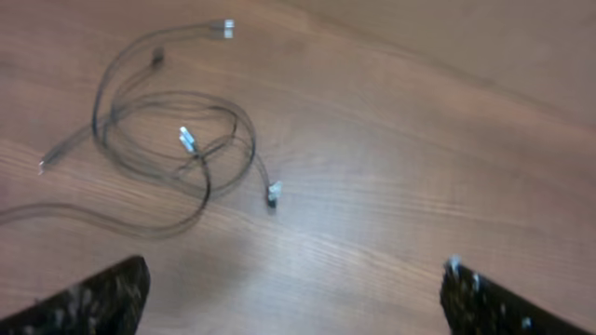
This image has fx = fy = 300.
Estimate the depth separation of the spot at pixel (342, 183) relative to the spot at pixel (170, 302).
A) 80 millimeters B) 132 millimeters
A

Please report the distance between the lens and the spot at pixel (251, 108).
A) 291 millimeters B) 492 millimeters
B

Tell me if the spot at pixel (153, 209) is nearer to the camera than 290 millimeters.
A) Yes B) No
B

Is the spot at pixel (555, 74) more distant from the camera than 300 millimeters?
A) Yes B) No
A

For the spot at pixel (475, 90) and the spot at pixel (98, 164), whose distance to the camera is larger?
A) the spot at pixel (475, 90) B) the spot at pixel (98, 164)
A

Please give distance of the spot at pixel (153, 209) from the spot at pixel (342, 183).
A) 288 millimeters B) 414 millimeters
A

